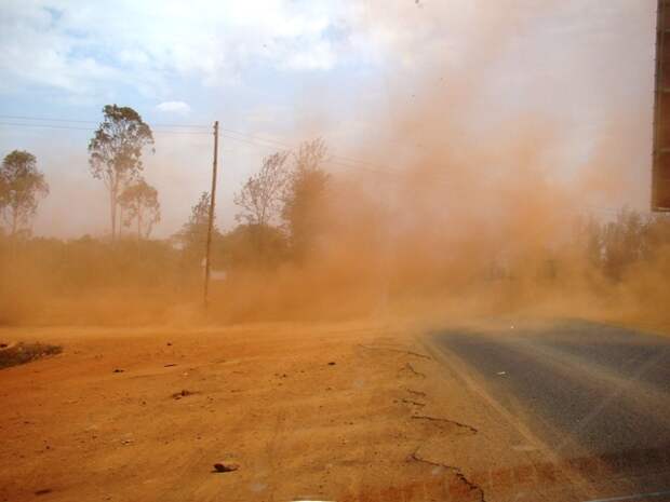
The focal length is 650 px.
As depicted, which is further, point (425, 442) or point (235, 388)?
point (235, 388)

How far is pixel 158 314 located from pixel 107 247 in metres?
16.4

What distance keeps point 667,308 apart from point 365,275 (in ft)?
53.9

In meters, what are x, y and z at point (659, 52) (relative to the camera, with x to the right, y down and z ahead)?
(4.77, -2.92, 9.52)

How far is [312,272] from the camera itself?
37.0 meters

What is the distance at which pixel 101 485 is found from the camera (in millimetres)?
5926

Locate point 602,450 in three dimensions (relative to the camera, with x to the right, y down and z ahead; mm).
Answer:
(2683, 2006, 6504)

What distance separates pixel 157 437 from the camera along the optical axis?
746 centimetres

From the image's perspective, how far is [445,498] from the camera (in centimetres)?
537

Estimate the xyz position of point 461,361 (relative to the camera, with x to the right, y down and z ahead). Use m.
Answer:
(2.53, 2.20, 12.93)

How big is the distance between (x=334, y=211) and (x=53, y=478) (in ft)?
111

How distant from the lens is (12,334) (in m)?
23.7

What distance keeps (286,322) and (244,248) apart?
15323 mm

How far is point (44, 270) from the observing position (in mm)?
40625

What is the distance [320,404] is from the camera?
9000 millimetres

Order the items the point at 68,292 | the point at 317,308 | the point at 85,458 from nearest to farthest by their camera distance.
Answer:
the point at 85,458 → the point at 317,308 → the point at 68,292

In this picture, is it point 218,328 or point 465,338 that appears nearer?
point 465,338

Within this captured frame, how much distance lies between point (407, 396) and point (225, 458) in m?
3.54

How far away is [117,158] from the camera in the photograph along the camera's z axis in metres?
44.8

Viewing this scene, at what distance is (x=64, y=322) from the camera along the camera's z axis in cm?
2953

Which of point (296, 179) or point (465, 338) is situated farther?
point (296, 179)

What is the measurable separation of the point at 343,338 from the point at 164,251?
35493 millimetres

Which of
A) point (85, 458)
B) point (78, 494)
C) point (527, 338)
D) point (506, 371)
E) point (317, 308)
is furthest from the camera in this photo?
point (317, 308)
